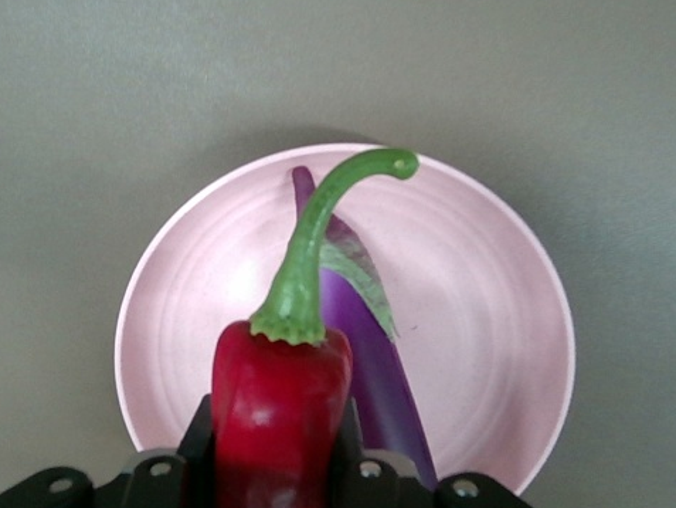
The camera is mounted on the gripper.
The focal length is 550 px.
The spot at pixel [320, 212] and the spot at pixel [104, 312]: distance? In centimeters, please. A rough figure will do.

17 cm

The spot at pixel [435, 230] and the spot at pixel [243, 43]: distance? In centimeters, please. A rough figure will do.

12 cm

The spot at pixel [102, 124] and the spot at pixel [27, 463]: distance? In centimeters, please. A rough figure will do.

18 cm

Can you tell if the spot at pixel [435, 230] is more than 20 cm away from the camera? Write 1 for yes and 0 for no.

1

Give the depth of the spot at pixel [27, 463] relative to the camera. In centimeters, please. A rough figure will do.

28 cm

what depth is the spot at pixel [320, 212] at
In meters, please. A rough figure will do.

0.13 m

